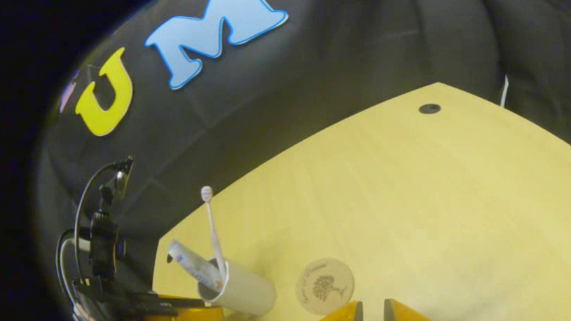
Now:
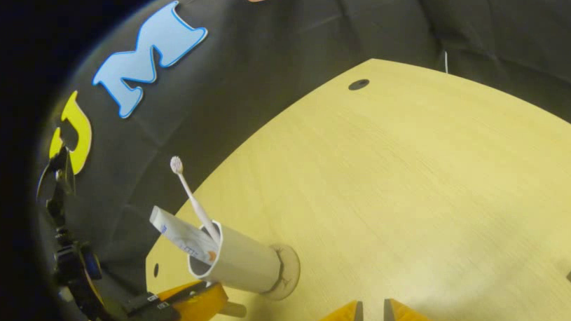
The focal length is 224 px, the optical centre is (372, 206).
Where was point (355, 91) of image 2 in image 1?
[426, 115]
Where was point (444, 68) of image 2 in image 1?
[501, 101]
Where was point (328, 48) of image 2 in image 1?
[402, 63]
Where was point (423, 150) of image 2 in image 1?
[499, 188]
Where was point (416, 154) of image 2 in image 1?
[492, 191]
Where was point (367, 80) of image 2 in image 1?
[438, 106]
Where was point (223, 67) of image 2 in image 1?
[295, 59]
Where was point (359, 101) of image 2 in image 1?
[428, 125]
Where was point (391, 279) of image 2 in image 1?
[463, 307]
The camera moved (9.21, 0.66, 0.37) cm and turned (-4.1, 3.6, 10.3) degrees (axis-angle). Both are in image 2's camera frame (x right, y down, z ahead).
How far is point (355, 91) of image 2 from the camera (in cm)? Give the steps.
Same point in image 1: (426, 115)
Lens distortion: too large to triangulate
Estimated depth ≈ 47.9 cm
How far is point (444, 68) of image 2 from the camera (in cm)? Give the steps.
Same point in image 1: (501, 101)
Lens distortion: too large to triangulate
Estimated depth ≈ 63.0 cm
